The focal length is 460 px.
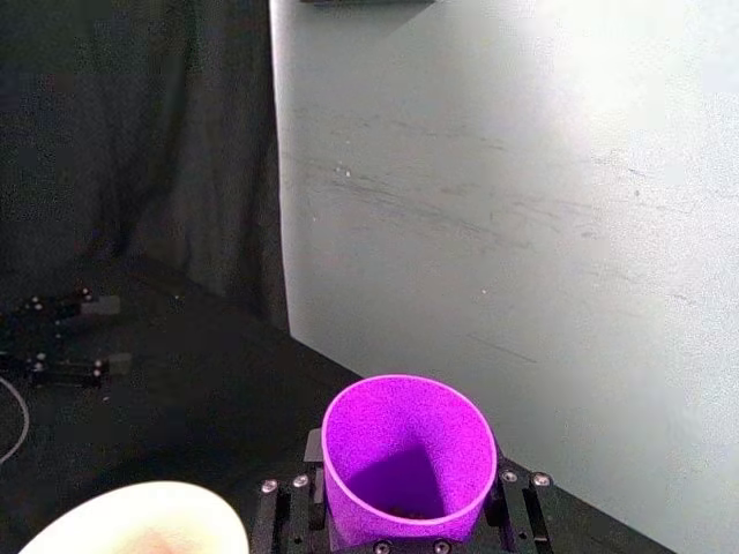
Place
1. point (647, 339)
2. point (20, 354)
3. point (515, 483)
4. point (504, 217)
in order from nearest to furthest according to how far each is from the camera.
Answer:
point (515, 483), point (20, 354), point (647, 339), point (504, 217)

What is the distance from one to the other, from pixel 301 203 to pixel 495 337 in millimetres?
502

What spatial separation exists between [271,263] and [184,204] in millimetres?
212

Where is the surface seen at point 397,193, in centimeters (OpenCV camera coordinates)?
(5.3, -15.5, 83.4)

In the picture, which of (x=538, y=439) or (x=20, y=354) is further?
(x=538, y=439)

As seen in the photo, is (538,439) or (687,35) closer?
(687,35)

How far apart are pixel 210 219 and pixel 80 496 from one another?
634mm

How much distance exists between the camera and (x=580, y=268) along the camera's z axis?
2.186 ft

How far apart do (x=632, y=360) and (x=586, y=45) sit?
440 millimetres

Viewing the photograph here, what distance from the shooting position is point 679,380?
622 millimetres

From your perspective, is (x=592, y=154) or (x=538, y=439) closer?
(x=592, y=154)

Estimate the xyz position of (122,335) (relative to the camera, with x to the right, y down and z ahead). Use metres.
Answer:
(-0.337, 0.079, 0.620)

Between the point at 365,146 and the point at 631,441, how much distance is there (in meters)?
0.66

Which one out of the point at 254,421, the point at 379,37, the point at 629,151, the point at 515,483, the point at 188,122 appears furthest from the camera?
the point at 188,122

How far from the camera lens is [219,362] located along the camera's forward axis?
1.913ft

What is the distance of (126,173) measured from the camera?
844 mm

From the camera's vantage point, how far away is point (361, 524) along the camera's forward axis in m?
0.12

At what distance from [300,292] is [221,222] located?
250mm

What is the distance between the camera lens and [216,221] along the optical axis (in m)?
0.95

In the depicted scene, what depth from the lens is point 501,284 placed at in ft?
2.46

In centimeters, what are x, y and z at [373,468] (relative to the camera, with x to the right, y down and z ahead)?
(0.2, 6.8, 16.3)

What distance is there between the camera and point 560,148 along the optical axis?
0.64 meters

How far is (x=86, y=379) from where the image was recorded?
385 mm
